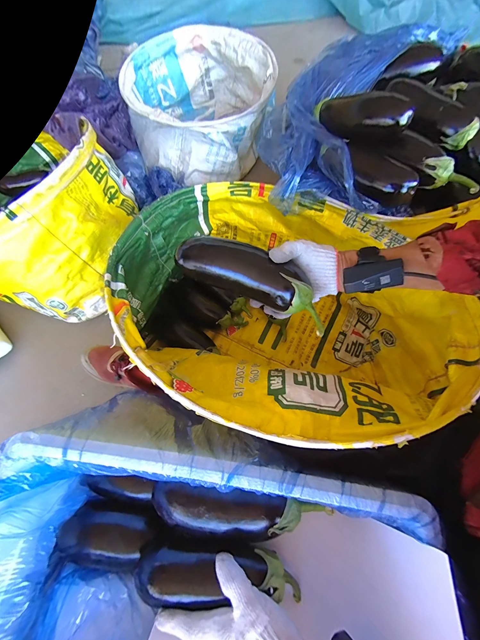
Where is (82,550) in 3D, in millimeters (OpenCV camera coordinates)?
(-234, 343, 366)

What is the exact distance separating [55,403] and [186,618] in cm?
55.9

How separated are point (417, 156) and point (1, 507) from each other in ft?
2.709

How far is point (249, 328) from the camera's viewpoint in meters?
0.696

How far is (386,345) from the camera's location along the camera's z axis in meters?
0.570

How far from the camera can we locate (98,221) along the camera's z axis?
0.608 meters

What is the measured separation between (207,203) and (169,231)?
0.381 ft

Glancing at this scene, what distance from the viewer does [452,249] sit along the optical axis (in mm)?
290

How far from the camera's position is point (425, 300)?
0.420m

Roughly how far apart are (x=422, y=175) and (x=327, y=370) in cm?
45.6

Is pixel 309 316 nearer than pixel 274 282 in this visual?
No

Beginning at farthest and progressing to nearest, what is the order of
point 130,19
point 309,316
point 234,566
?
1. point 130,19
2. point 309,316
3. point 234,566

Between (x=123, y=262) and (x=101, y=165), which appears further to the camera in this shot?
(x=101, y=165)

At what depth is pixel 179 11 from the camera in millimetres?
1269

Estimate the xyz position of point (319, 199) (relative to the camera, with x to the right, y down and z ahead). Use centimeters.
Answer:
(17.6, -26.5, 54.3)

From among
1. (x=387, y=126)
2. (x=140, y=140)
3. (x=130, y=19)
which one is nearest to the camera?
(x=387, y=126)

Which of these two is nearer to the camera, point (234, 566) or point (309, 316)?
point (234, 566)

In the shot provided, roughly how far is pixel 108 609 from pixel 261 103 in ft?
3.739

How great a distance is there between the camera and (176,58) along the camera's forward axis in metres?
0.921

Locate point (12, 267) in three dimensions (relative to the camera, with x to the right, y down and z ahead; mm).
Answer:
(-500, -115, 542)

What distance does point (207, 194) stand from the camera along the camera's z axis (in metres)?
0.567

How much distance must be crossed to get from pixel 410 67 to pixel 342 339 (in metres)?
0.637

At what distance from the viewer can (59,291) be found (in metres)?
0.610
